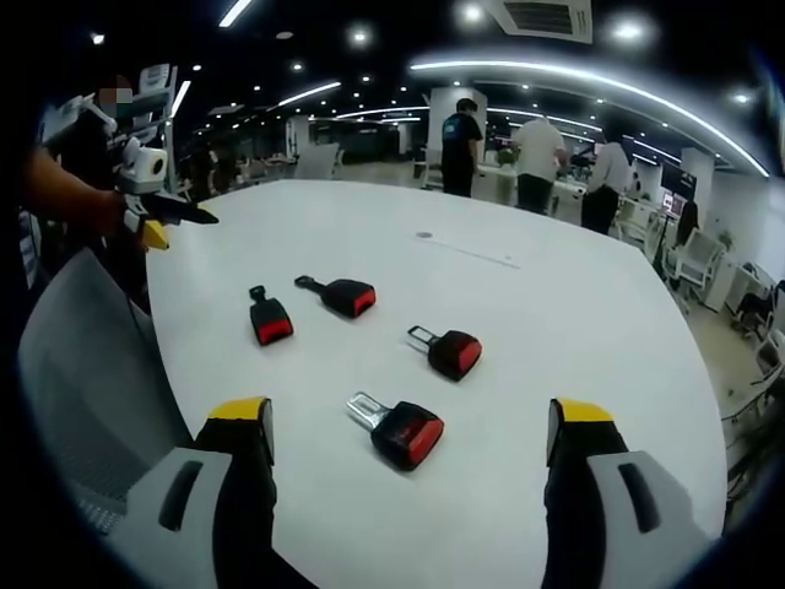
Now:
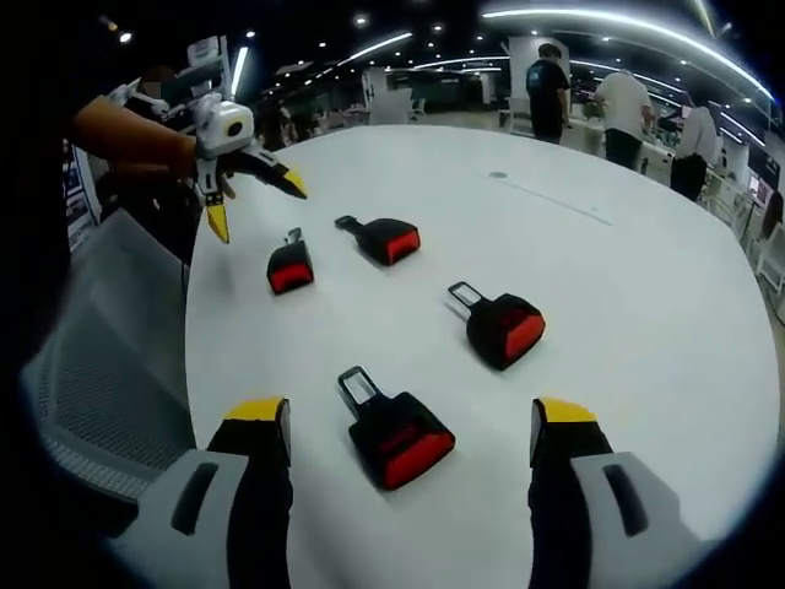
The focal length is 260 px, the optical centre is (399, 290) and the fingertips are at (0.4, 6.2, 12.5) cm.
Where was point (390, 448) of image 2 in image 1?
[405, 436]
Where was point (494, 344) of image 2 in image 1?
[451, 363]
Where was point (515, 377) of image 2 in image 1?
[468, 384]
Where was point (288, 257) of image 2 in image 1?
[268, 313]
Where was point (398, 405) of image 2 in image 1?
[400, 410]
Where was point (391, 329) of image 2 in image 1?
[371, 364]
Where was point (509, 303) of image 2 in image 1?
[455, 335]
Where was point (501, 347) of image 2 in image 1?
[456, 365]
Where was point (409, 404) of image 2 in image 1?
[407, 407]
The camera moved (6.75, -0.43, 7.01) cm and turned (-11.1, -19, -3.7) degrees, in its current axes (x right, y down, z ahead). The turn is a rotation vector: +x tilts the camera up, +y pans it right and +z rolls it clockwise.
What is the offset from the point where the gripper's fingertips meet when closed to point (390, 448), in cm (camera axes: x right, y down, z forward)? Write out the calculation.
In image 1: (405, 436)
Lens distortion: large, but it has little effect on this depth
Corrected for the turn = (405, 436) rotated by (11.1, 19, 3.7) degrees = (483, 384)
Parallax in x = 483 - 390 = 93 px
Pixels from centre = 483 - 399 = 84 px
Depth = (focal length · move right - pixels from centre · move ahead) / parallax = (260 · 6.75 - 84 · 7.01) / 93 = (1755 - 588.84) / 93 = 1166.16 / 93 = 12.5 cm
Right of the camera ≈ -0.5 cm
Down from the camera ≈ 8.7 cm
Offset = (right, down, depth) - fingertips = (-0.5, 8.7, 12.5) - (0.4, 6.2, 12.5) = (-0.9, 2.5, 0.0) cm
Would the fingertips close on that exact spot? no
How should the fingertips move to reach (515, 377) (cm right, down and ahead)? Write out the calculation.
In image 1: (468, 384)
Lens distortion: too large to triangulate
Depth by eye ≈ 16.9 cm
Right of the camera ≈ 8.5 cm
Down from the camera ≈ 6.3 cm
Offset = (right, down, depth) - fingertips = (8.5, 6.3, 16.9) - (0.4, 6.2, 12.5) = (8.1, 0.1, 4.4) cm
Would the fingertips close on that exact spot? no
